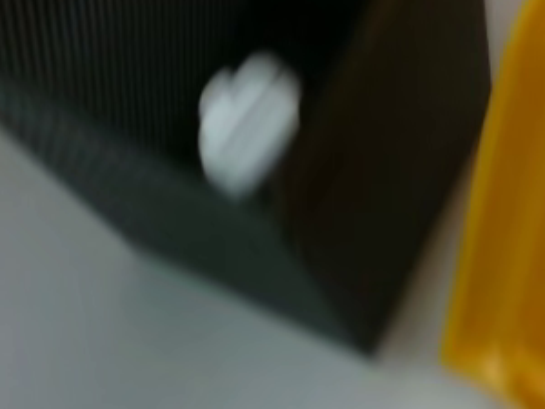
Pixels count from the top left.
Q: depth of pixel <398, 235>
A: 10.0 in
Q: What's the distance from my viewpoint to pixel <342, 204>?
A: 8.3 in
Q: Please verify whether the lens is less than 5.5 in from pixel <242, 382>. Yes or no?
A: no
Q: Checking: how far is pixel <115, 108> from my camera right now?
A: 10.7 in
Q: Tell me the distance from the camera to pixel <59, 349>.
A: 11.5 in
Q: Checking: how far is pixel <509, 137> from my camera right now?
A: 6.7 in
